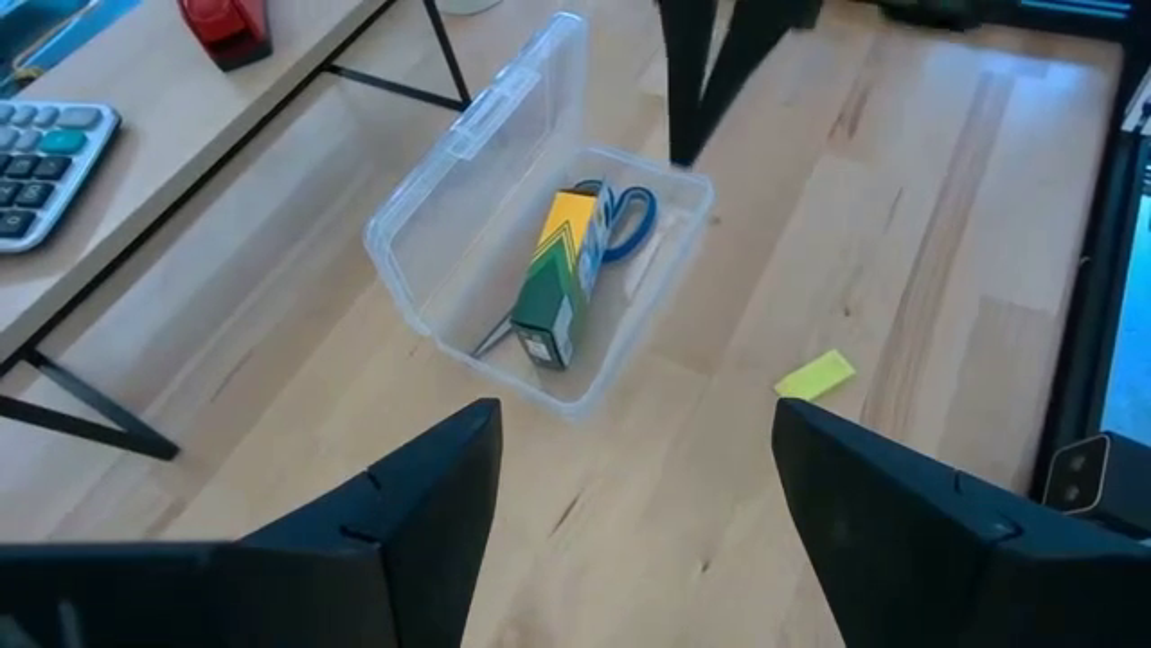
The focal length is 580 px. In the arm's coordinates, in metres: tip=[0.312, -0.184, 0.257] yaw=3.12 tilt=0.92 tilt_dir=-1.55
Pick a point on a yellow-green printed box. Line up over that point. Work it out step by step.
Yellow-green printed box: at (562, 270)
Where the gripper would land: (630, 614)
Offset right in the picture ~ -0.034 m
Offset up in the picture ~ 0.187 m
Picture right, in the arm's axes = (cos(yaw), sin(yaw)) = (cos(3.12), sin(3.12)) = (-1.000, 0.022)
Picture up, in the arm's axes = (-sin(yaw), cos(yaw)) = (-0.022, -1.000)
Move = offset right * picture right + offset up * picture up = -0.034 * (-1.000, 0.022) + 0.187 * (-0.022, -1.000) = (0.030, -0.188) m
New position = tip + move = (0.312, -0.184) + (0.030, -0.188) = (0.342, -0.372) m
Distance to move = sqrt(0.030**2 + (-0.188)**2) = 0.190 m
Already lined up (within 0.02 m)? 0.190 >= 0.02, so no
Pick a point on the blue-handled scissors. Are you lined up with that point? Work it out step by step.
Blue-handled scissors: at (630, 216)
Where the gripper would land: (630, 614)
Offset right in the picture ~ 0.015 m
Offset up in the picture ~ 0.295 m
Picture right, in the arm's axes = (cos(yaw), sin(yaw)) = (cos(3.12), sin(3.12)) = (-1.000, 0.022)
Picture up, in the arm's axes = (-sin(yaw), cos(yaw)) = (-0.022, -1.000)
Move = offset right * picture right + offset up * picture up = 0.015 * (-1.000, 0.022) + 0.295 * (-0.022, -1.000) = (-0.021, -0.295) m
New position = tip + move = (0.312, -0.184) + (-0.021, -0.295) = (0.291, -0.479) m
Distance to move = sqrt((-0.021)**2 + (-0.295)**2) = 0.296 m
Lined up (within 0.02 m)? 0.296 >= 0.02, so no
